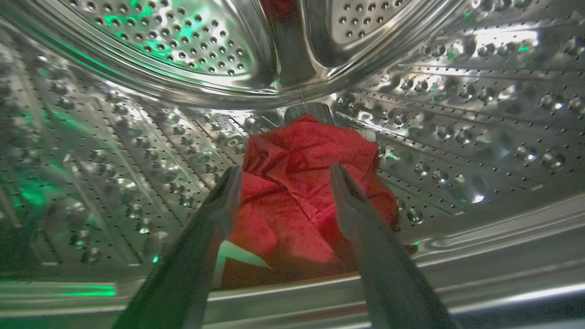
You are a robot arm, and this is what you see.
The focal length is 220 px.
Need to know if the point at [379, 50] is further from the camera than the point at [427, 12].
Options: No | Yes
Yes
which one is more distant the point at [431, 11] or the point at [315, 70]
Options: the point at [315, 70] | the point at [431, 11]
the point at [315, 70]
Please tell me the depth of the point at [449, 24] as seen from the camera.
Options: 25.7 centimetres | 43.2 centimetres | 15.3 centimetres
25.7 centimetres
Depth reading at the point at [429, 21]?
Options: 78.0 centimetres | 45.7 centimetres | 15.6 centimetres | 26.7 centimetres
26.7 centimetres
